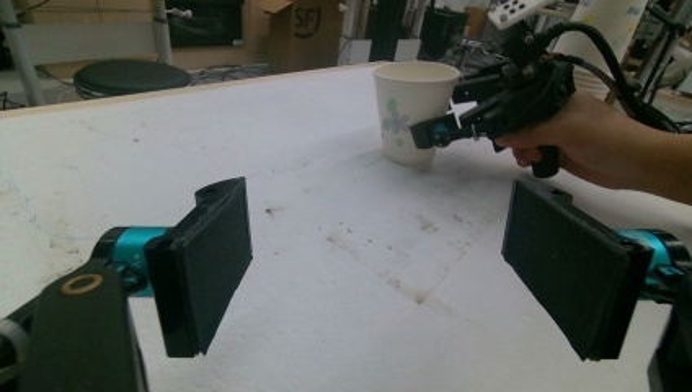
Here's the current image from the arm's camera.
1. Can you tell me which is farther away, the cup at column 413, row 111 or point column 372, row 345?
cup at column 413, row 111
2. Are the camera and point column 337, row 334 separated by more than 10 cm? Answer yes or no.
yes
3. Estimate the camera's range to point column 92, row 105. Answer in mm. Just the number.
360
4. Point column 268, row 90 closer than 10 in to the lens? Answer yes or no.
no
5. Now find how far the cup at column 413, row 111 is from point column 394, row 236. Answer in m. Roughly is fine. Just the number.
0.12
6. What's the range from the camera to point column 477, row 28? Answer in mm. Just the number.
3599
